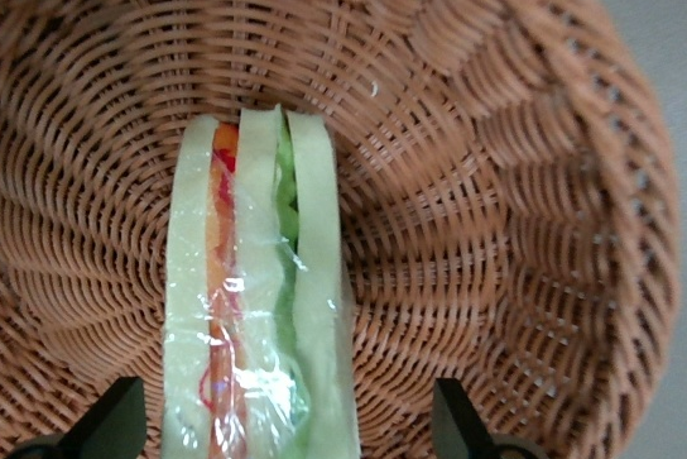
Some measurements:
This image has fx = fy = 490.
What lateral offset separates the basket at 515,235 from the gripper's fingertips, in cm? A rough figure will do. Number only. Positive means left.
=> -8
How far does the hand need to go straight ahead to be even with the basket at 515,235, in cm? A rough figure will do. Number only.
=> 2
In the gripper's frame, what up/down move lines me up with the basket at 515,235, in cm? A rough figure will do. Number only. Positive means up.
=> 5
